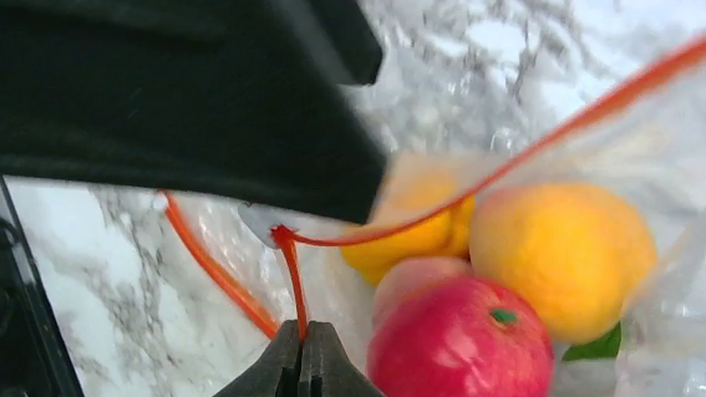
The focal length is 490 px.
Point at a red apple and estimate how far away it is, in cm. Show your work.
Pixel: (463, 349)
Endpoints: (370, 346), (550, 346)
Size in the image = 550 - 370 = 180 px
True size: about 7.2 cm
Distance from the camera = focal length * true size / size in the image = 490 * 7.2 / 180 = 19.6 cm
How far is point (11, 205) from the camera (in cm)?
45.2
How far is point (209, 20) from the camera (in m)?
0.066
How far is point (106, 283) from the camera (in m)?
0.410
